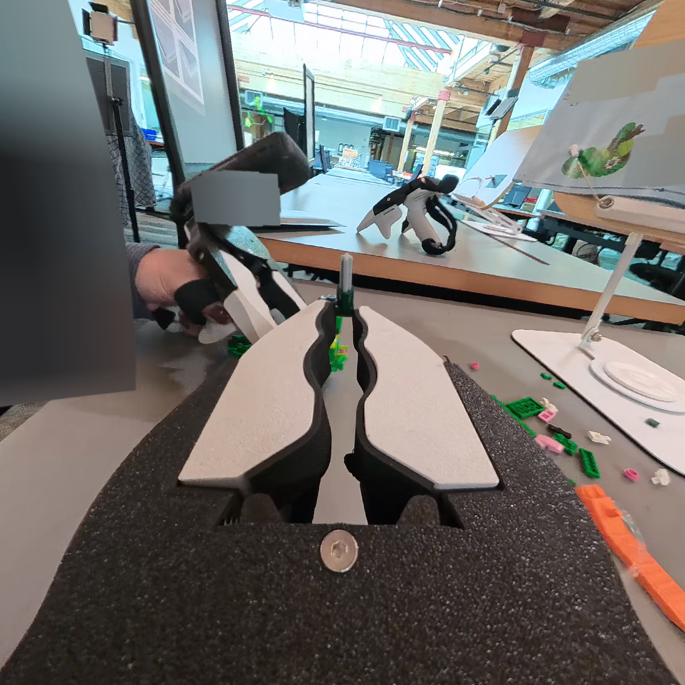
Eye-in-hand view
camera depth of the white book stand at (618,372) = 335 mm.
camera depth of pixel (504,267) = 527 mm.
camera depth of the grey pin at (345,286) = 123 mm.
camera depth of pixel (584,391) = 309 mm.
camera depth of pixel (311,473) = 73 mm.
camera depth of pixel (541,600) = 46 mm.
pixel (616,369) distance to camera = 339 mm.
